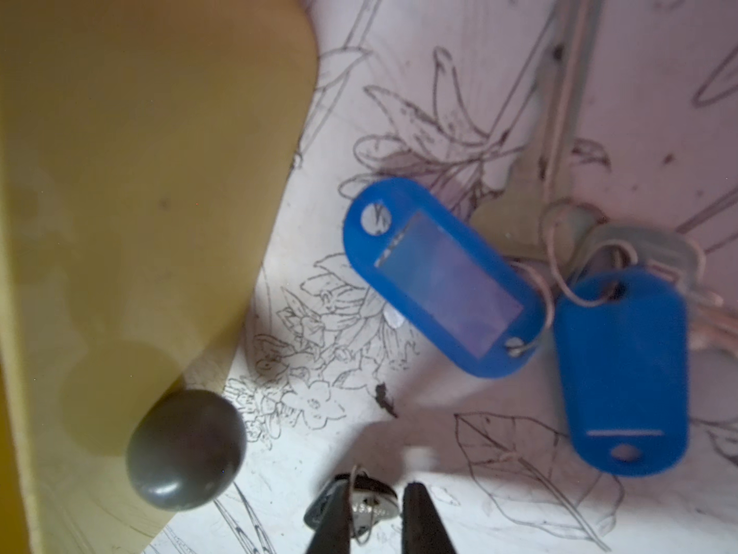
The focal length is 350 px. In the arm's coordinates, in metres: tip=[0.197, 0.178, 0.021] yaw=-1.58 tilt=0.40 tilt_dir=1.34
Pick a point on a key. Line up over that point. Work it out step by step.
Key: at (373, 502)
Spot straight below the gripper: (400, 462)
Gap right in the picture ≈ -0.007 m
Gap up in the picture ≈ -0.014 m
Picture right, in the arm's axes = (cos(yaw), sin(yaw)) = (cos(-1.58), sin(-1.58)) = (-0.009, -1.000)
Picture up, in the arm's axes = (-sin(yaw), cos(yaw)) = (1.000, -0.009)
Move = gap right × picture right + gap up × picture up = -0.007 × (-0.009, -1.000) + (-0.014) × (1.000, -0.009) = (-0.014, 0.007) m
New position = tip + move = (0.197, 0.178) + (-0.014, 0.007) = (0.183, 0.185) m
Distance to move = √((-0.014)² + 0.007²) = 0.016 m
Lined up already (within 0.02 m)? 0.016 < 0.02, so yes
